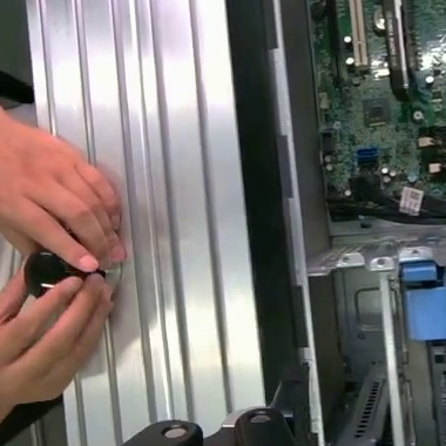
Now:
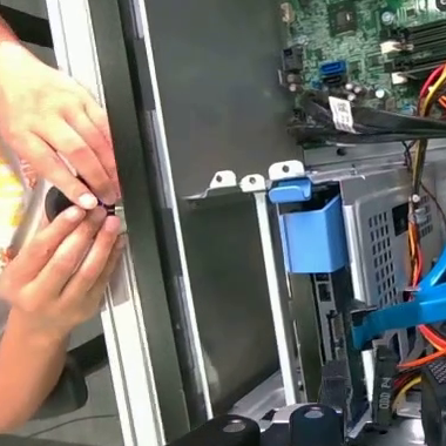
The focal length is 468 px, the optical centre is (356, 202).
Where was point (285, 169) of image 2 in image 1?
[415, 253]
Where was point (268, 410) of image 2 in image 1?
out of view
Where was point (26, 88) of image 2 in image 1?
[13, 144]
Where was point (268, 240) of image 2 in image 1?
[388, 312]
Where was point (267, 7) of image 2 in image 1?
[311, 96]
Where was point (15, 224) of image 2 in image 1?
out of view
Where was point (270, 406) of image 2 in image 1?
out of view
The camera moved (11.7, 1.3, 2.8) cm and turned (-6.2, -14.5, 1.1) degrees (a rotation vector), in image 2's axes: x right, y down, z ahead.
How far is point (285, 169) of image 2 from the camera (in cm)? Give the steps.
In image 1: (415, 253)
Lens distortion: small
With the camera's turn undone = (415, 253) rotated by (6.2, 14.5, -1.1) degrees = (542, 201)
Parallax in x = 542 - 285 = 257 px
Pixels from centre = 542 - 356 = 186 px
Depth = (focal length * move right - pixels from centre * move ahead) / parallax = (468 * 11.7 - 186 * 2.8) / 257 = (5475.6 - 520.8) / 257 = 4954.8 / 257 = 19.3 cm
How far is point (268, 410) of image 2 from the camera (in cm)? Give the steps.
In image 1: out of view, so can't triangulate
Estimated depth: about 23.2 cm
